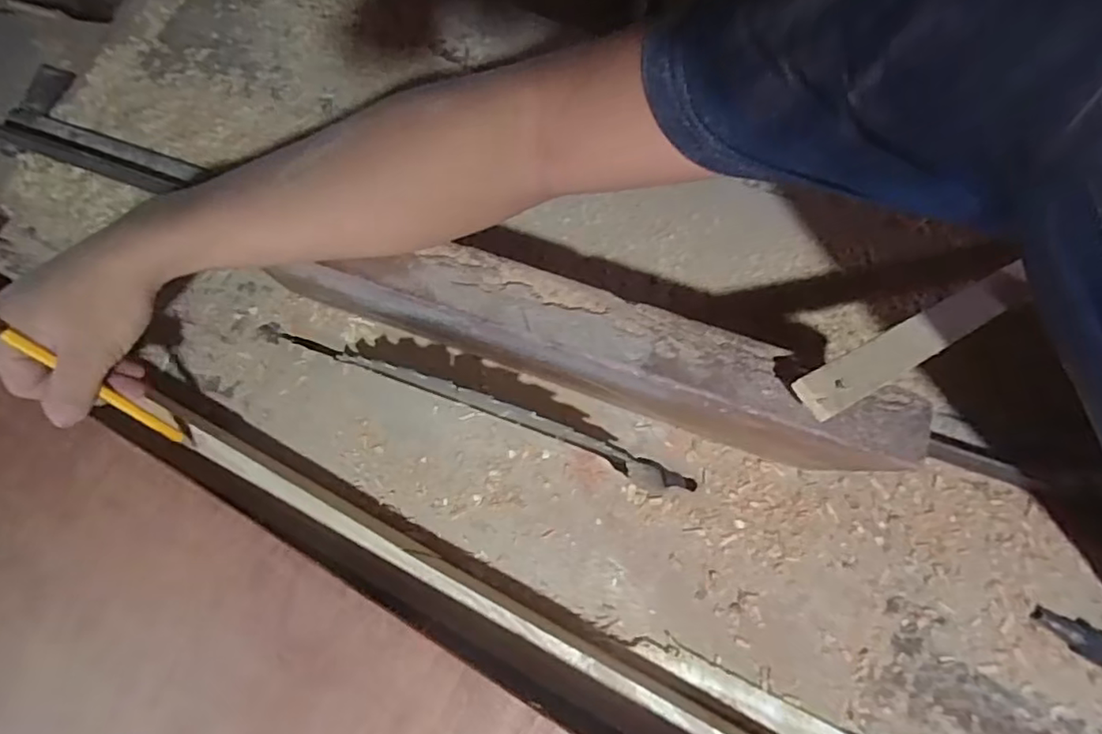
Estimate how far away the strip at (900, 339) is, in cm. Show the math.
Edges: (803, 404), (1027, 280)
Actual span ≈ 16.3 cm
Apparent span = √((1027 − 803)² + (404 − 280)²) = 256 px
Focal length ≈ 590 px
Distance = focal length × actual span / apparent span = 590 × 16.3 / 256 = 37.6 cm
